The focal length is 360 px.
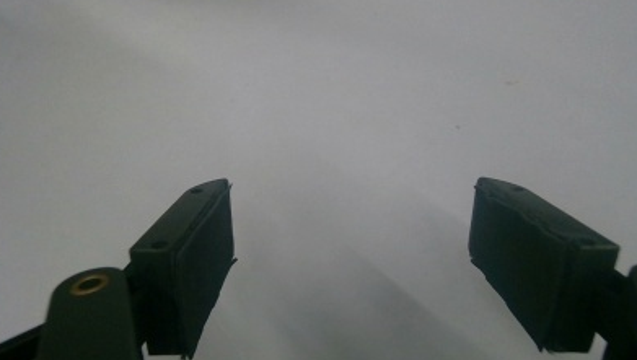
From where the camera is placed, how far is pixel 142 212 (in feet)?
0.454

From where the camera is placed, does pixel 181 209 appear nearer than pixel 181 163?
Yes

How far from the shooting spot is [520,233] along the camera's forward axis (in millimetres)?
76

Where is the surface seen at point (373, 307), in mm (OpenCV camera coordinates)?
(19, 43, 121)

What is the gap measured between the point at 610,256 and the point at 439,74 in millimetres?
148

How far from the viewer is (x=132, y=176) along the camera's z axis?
14.7cm

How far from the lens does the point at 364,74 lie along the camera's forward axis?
0.189 m

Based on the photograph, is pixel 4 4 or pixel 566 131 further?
pixel 4 4

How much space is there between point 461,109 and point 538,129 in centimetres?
3.7

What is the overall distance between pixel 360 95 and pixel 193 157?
0.285ft

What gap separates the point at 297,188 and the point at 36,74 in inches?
5.97

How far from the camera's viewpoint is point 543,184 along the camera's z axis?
0.152 m

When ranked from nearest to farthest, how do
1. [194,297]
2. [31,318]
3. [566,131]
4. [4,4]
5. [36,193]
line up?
1. [194,297]
2. [31,318]
3. [36,193]
4. [566,131]
5. [4,4]

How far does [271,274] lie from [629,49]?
250 millimetres

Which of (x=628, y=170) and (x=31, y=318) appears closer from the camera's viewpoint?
(x=31, y=318)

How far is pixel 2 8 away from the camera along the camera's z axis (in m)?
0.211

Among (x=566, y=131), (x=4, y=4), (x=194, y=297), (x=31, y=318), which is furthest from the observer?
(x=4, y=4)

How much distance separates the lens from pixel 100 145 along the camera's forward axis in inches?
6.13

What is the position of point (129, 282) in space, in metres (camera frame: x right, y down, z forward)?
(-0.034, 0.019, 0.064)

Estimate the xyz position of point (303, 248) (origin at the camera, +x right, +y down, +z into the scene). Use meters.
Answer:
(-0.005, 0.025, 0.132)

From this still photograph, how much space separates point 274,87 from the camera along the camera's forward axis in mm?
181

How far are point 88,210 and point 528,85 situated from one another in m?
0.219

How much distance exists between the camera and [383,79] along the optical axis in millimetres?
187
